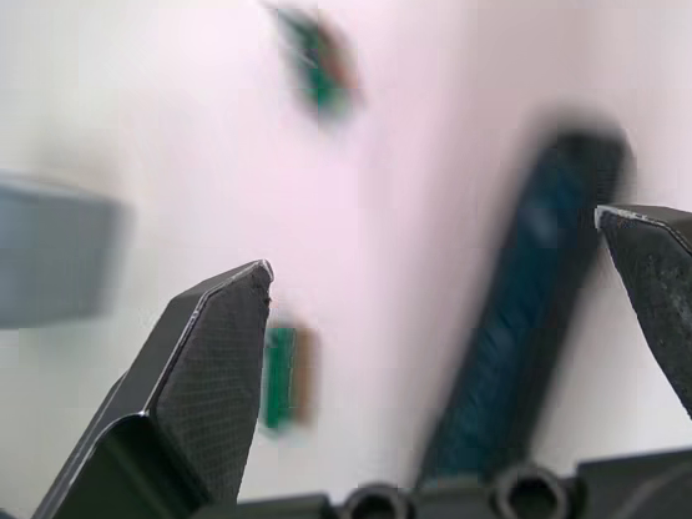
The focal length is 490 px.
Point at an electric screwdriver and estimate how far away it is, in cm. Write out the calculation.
Pixel: (529, 302)
Opposite edges: (486, 299), (567, 329)
Size in the image = sqrt((567 - 486)**2 + (329 - 299)**2) = 86 px
Physical size ~ 2.8 cm
Distance from the camera = focal length * physical size / size in the image = 490 * 2.8 / 86 = 16.0 cm
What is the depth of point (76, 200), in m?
0.241
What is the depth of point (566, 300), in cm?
15.9
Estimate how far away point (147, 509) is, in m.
0.061
